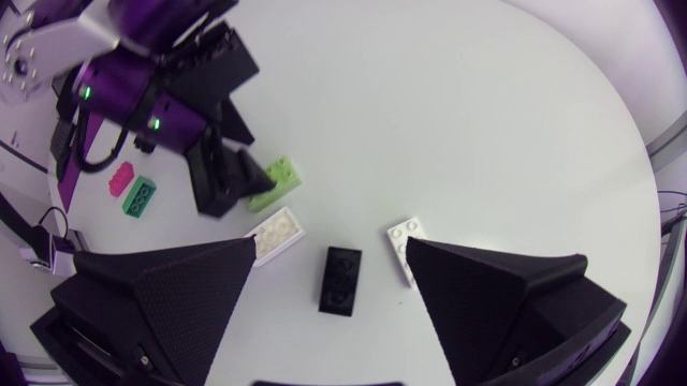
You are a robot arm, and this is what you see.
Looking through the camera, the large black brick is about 0.208 metres away.
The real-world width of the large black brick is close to 0.030 metres.
